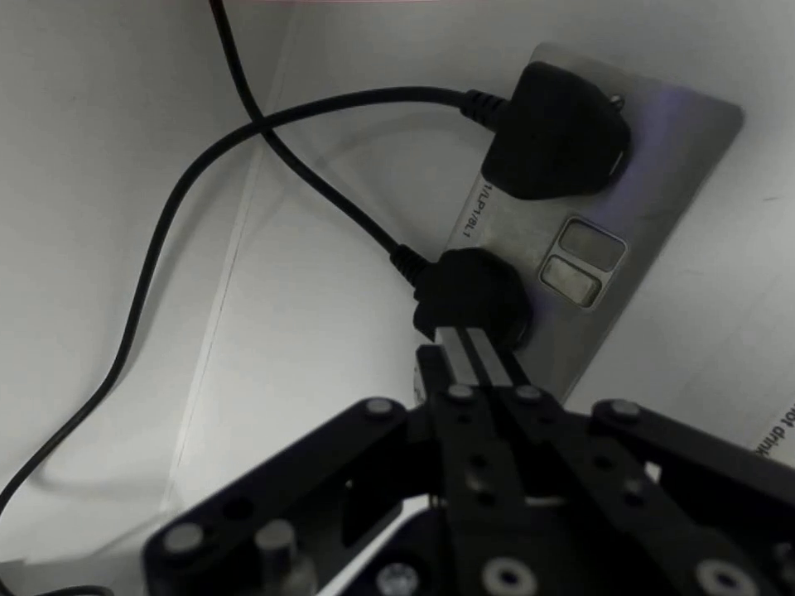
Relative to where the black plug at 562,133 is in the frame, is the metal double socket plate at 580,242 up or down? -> Down
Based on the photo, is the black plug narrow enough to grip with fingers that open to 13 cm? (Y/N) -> Y
